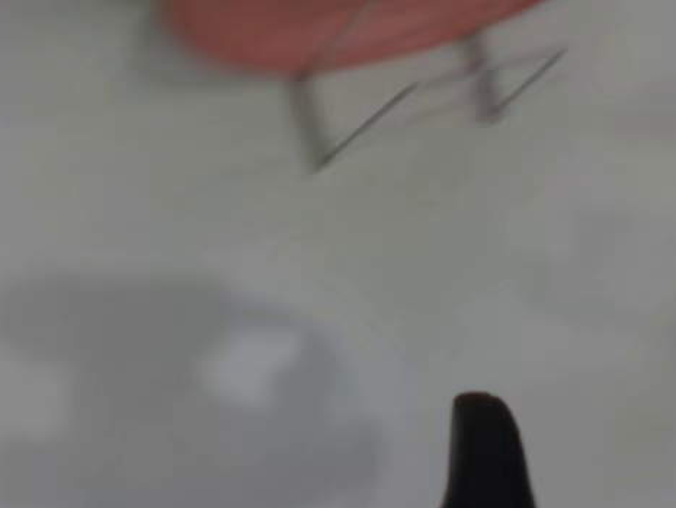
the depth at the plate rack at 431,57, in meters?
0.415 meters

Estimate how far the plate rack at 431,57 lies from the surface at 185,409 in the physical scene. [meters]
0.195 meters

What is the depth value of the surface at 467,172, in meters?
0.414 meters

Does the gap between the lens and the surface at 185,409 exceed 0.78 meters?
no

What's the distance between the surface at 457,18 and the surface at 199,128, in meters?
0.126 meters

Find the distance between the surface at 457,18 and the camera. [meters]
0.404 meters

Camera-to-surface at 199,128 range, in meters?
0.394 meters

